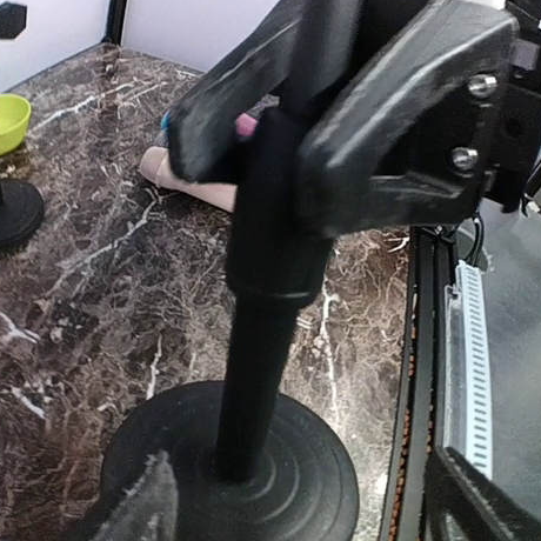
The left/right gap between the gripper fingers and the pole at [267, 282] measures 0.8 centimeters to the left.
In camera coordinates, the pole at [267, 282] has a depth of 9.2 centimeters.
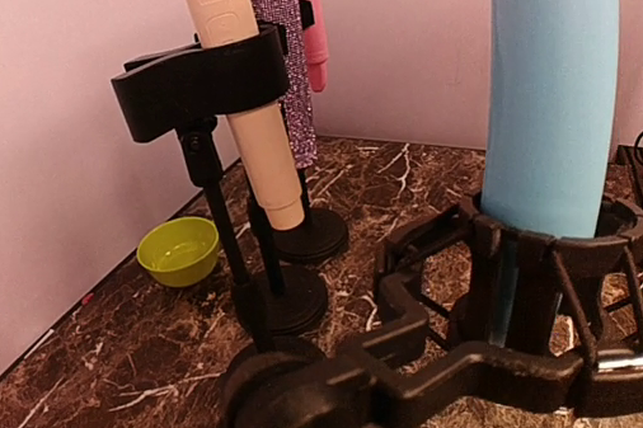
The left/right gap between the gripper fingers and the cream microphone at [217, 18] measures 4.8 centimeters to the left.
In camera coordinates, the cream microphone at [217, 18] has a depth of 21.9 centimeters.
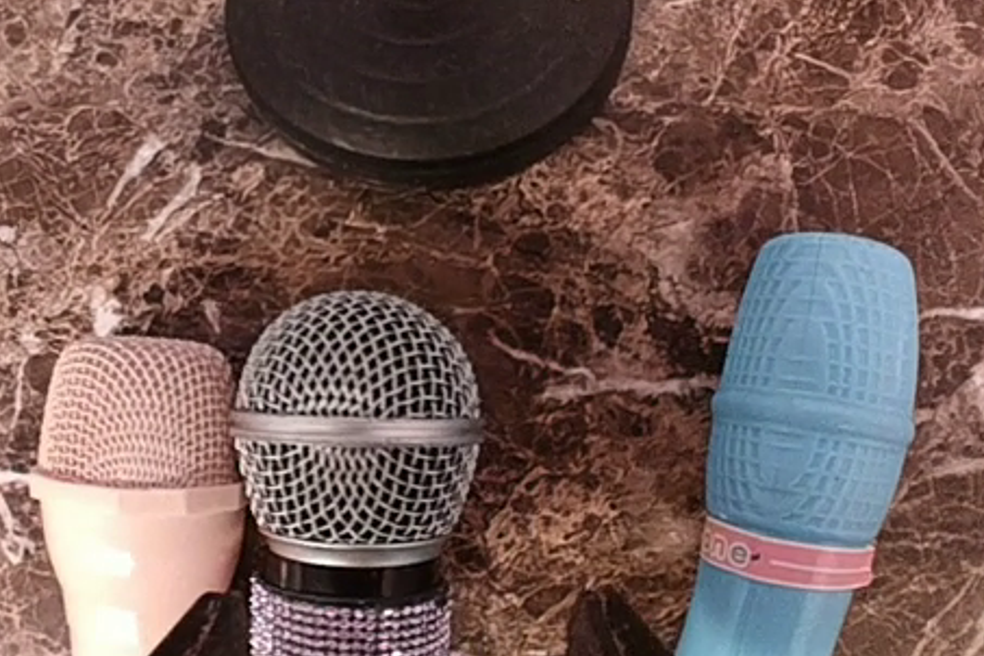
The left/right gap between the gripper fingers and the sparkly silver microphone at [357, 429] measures 0.9 centimeters to the left.
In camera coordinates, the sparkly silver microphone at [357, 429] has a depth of 12.9 centimeters.
